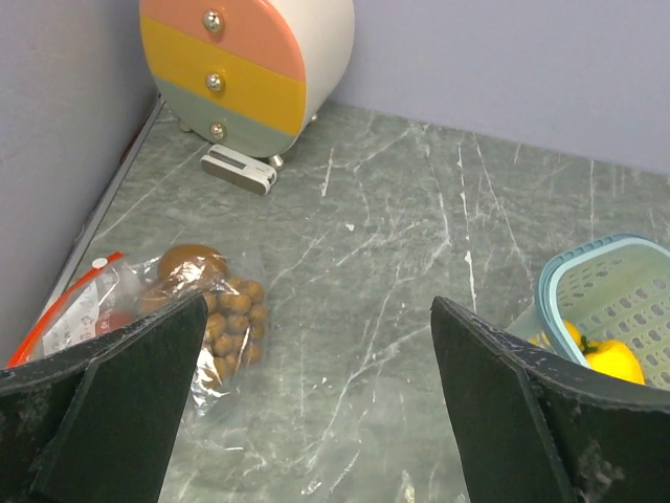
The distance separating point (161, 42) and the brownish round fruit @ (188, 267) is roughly 29.0 cm.
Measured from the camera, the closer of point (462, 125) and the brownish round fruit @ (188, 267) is the brownish round fruit @ (188, 267).
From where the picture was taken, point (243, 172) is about 57.1 cm away.
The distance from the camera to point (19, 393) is 6.4 cm.
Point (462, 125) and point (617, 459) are 76.8 cm apart.
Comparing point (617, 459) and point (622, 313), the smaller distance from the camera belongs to point (617, 459).
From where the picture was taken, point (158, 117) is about 63.5 cm away.
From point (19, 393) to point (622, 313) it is 57.8 cm.
